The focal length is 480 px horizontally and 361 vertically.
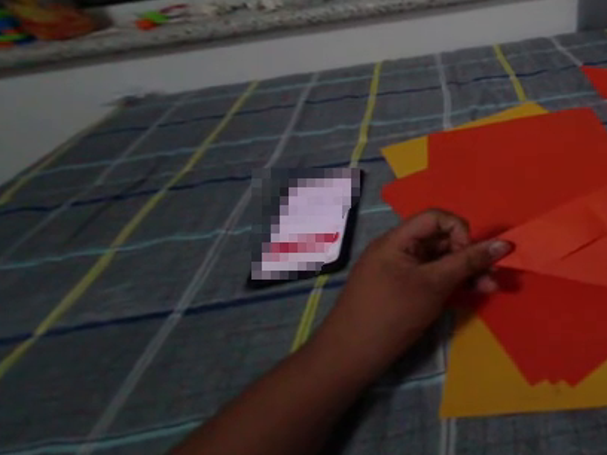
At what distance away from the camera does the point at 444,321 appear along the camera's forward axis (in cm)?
37.7

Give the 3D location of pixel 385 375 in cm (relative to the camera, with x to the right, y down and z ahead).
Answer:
(5.5, 12.5, 37.0)

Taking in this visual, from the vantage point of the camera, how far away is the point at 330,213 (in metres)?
0.535

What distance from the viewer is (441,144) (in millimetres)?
563

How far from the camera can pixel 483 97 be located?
0.617 m

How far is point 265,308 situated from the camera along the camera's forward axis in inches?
18.50

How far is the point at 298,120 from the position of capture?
0.742 metres

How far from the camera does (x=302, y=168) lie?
0.624 metres

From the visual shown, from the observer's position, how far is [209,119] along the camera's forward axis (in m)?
0.836

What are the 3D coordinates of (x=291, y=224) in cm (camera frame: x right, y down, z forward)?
(-1.2, -0.4, 54.1)

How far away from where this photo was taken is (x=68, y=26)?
3.176 feet

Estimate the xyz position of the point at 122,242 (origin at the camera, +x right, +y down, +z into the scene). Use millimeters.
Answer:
(-158, 8, 628)
